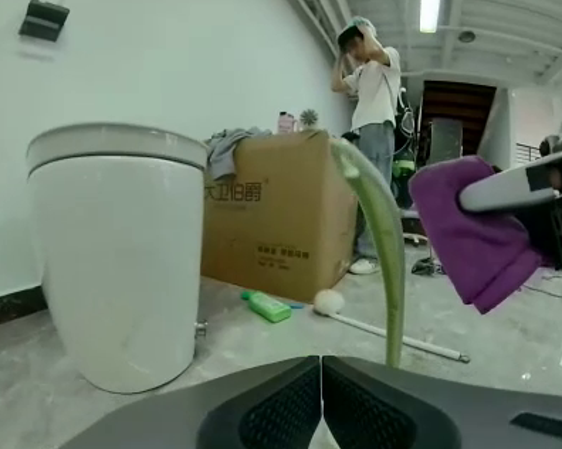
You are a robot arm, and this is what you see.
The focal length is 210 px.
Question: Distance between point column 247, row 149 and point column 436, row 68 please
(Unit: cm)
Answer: 344.3 centimeters.

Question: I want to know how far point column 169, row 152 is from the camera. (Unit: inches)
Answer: 12.0 inches.

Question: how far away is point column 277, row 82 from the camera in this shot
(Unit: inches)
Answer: 68.1 inches.

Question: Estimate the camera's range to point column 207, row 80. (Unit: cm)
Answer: 116.9 centimeters.

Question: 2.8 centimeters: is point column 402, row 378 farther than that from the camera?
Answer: Yes.

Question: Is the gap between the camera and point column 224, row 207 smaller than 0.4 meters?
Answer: No.

